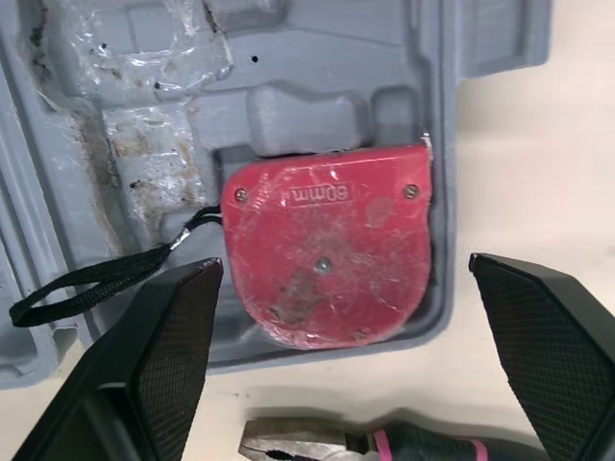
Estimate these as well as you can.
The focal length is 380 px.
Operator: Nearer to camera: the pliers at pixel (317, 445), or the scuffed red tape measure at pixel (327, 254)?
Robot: scuffed red tape measure
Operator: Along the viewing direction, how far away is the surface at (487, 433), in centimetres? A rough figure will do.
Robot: 16
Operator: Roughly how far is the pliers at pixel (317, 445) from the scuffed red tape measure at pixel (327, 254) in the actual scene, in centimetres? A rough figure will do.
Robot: 8
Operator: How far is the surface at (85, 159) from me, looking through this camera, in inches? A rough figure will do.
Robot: 4
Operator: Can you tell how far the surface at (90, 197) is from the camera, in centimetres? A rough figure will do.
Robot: 11
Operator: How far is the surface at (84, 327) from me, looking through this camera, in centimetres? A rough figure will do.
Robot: 12
